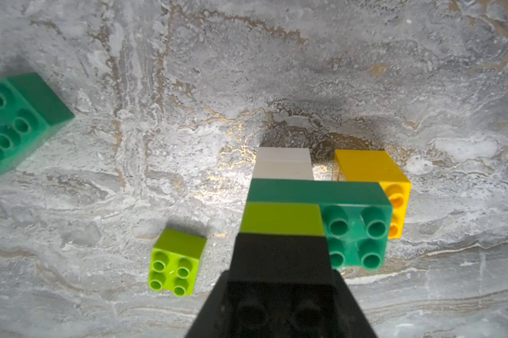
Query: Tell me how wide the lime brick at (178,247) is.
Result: roughly 3.0 cm
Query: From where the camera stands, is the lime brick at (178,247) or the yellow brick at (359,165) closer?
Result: the yellow brick
